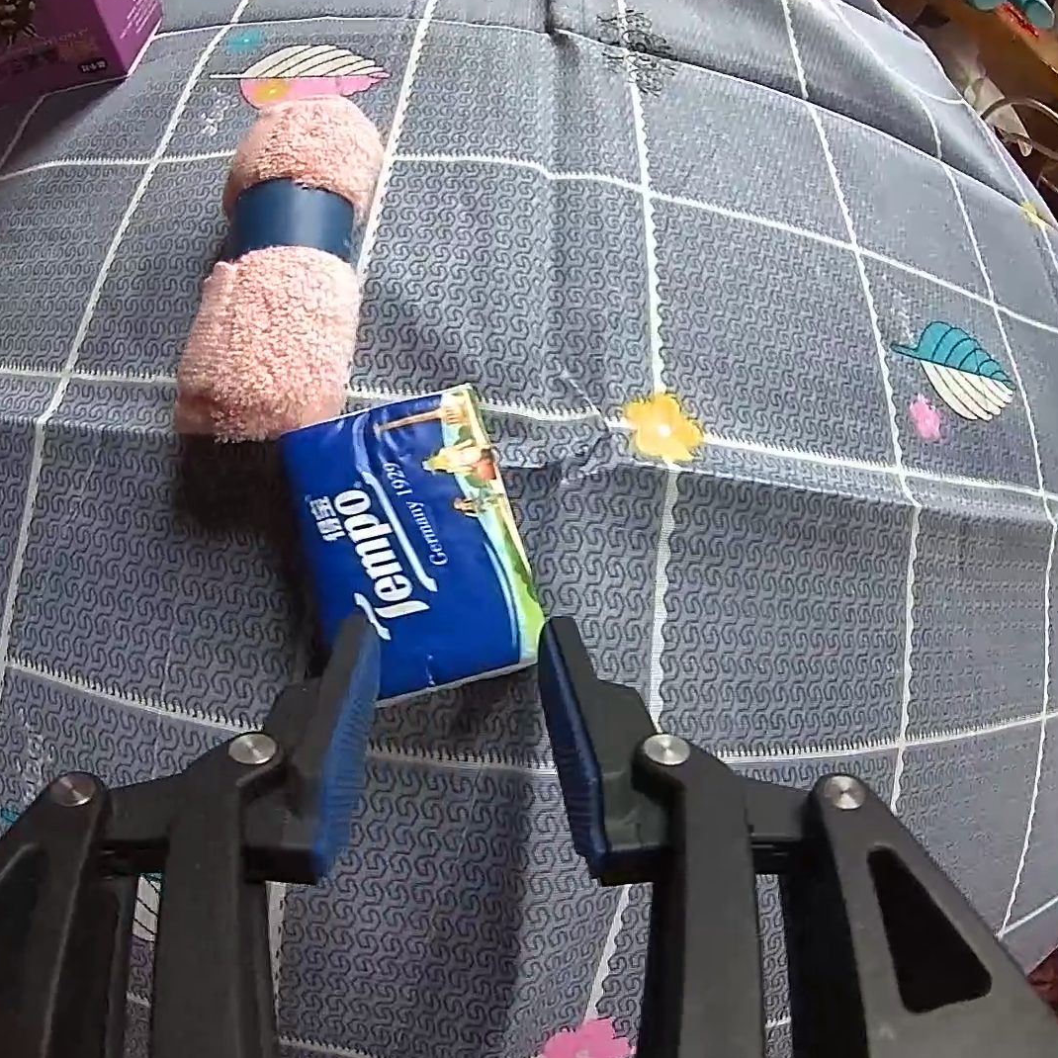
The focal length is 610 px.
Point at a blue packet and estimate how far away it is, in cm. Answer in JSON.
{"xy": [401, 500], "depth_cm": 14.7}
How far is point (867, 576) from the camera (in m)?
0.17
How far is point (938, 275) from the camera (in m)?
0.21
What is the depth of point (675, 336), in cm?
19.5
